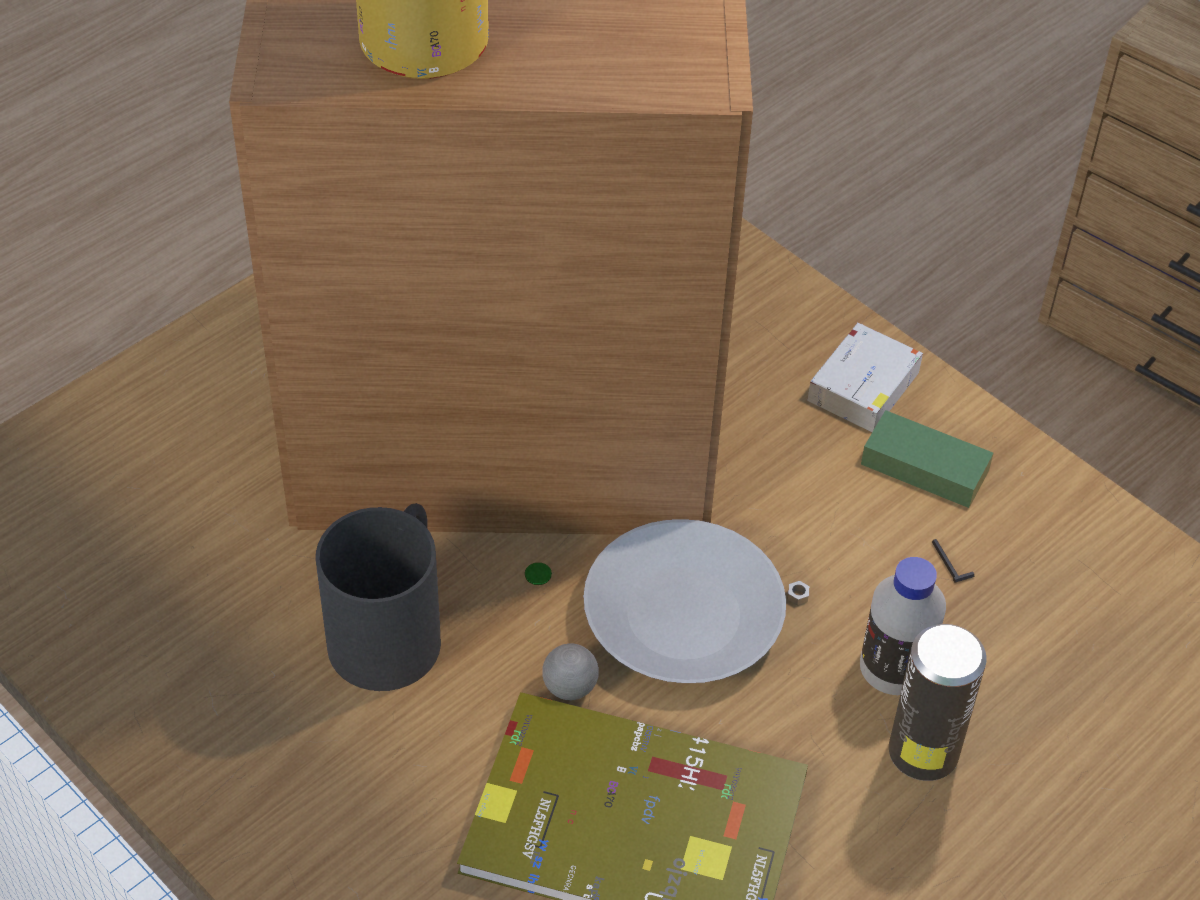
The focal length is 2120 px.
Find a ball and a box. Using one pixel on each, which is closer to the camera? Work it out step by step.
Ball: pixel (570, 671), depth ≈ 158.7 cm
Box: pixel (864, 377), depth ≈ 180.4 cm
Depths: 158.7 < 180.4
Answer: ball
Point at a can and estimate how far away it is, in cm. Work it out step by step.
Pixel: (936, 701)
Edges: (901, 693), (972, 711)
Size in the image = sqrt((972 - 901)^2 + (711 - 693)^2) = 73 px
Actual size ≈ 5.1 cm
Depth = focal length * actual size / size in the image = 2120 * 5.1 / 73 = 148.1 cm
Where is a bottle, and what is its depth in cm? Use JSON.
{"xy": [899, 622], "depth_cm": 156.4}
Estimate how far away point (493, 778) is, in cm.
155.3
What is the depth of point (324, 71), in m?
1.402
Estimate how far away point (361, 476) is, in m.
1.666
